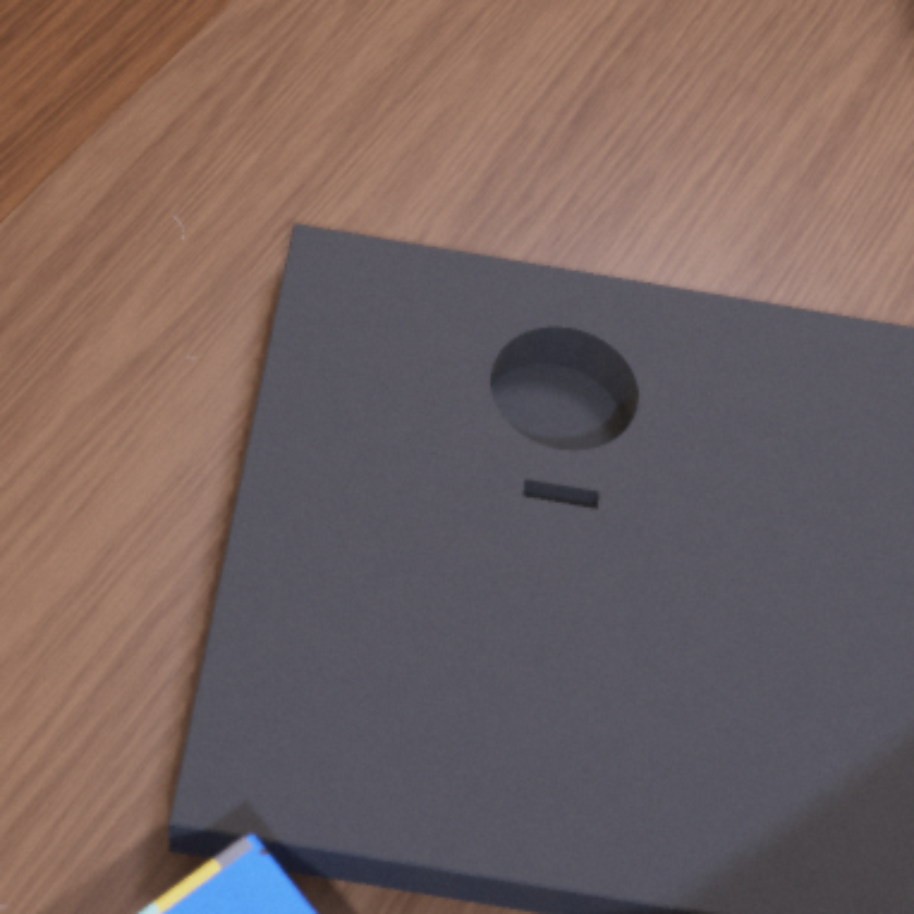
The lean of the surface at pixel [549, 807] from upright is 90 deg.
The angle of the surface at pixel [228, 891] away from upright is 90 deg.
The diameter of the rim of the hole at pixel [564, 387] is 36 mm.
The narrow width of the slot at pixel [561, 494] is 5 mm.
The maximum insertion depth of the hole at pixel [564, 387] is 16 mm.
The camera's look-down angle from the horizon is 57 deg.
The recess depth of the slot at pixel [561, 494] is 6 mm.
